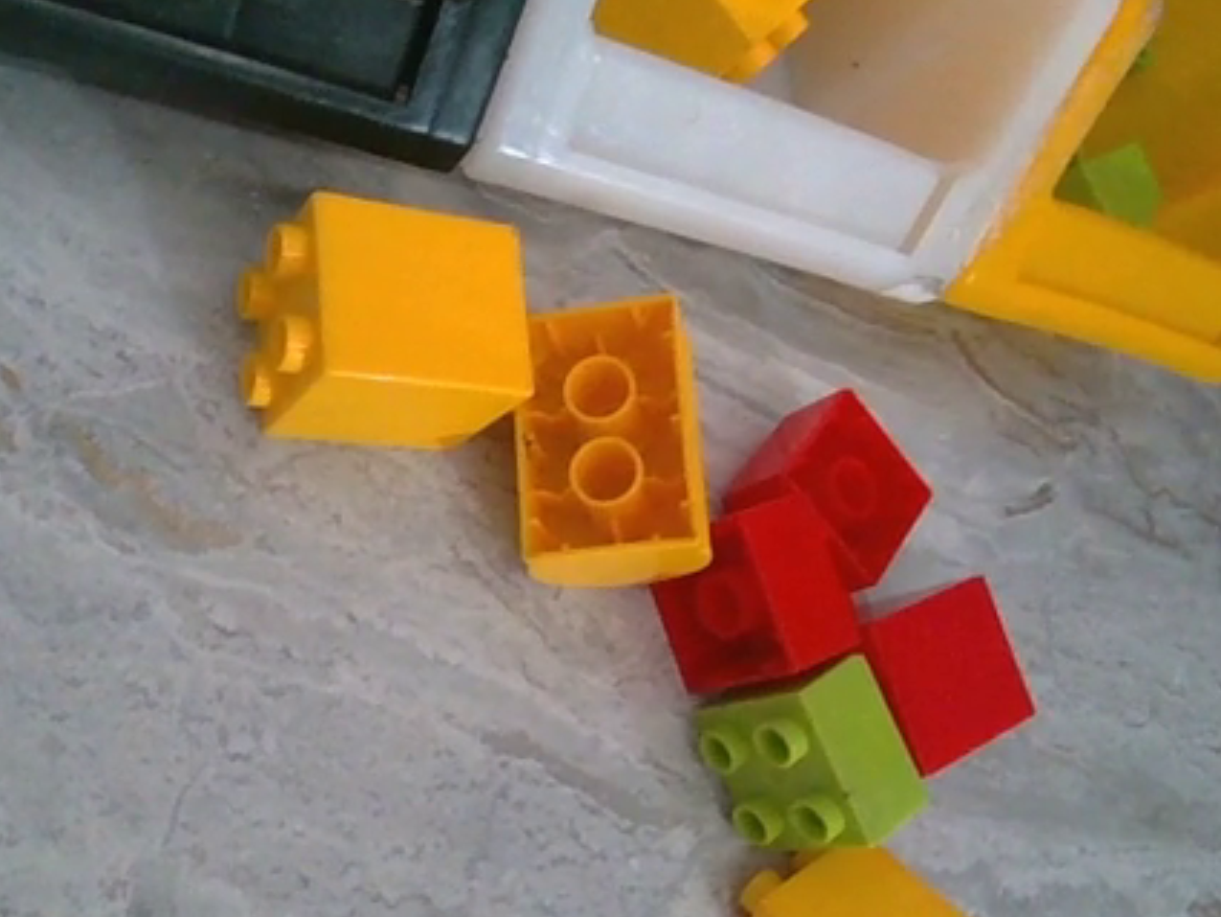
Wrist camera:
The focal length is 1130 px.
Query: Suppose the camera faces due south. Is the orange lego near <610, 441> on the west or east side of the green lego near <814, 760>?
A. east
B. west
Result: A
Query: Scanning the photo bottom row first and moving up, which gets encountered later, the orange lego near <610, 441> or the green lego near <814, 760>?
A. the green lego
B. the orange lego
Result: B
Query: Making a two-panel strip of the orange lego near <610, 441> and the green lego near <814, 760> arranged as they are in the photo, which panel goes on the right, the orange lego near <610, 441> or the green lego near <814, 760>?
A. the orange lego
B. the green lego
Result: B
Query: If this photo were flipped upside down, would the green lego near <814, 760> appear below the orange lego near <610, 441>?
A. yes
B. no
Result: B
